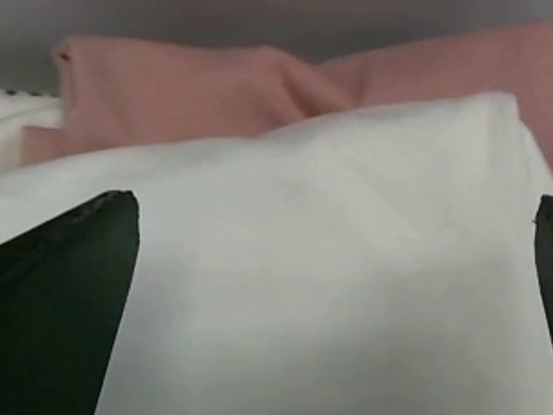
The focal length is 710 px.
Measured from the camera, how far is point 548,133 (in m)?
0.259

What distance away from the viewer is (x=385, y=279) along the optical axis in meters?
0.209

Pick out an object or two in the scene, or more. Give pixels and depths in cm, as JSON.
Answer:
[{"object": "white shirt", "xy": [318, 307], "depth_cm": 21.2}]

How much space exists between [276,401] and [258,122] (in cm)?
10.3

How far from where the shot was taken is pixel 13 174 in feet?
0.761

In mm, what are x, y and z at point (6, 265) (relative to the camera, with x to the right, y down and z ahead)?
(-38, 8, 108)

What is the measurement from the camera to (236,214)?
214 millimetres

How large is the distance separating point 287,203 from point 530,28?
12.6 centimetres

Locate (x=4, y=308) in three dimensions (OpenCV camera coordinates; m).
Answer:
(-0.036, 0.013, 0.103)

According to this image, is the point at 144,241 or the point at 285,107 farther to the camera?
the point at 285,107

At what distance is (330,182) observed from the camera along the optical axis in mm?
209

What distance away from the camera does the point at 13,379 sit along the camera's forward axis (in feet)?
0.349

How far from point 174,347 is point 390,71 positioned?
0.430ft

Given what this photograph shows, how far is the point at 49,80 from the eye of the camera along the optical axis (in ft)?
1.109

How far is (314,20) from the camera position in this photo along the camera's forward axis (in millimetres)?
291

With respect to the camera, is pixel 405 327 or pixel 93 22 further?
pixel 93 22

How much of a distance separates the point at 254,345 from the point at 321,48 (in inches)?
6.00

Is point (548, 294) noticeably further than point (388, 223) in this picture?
No
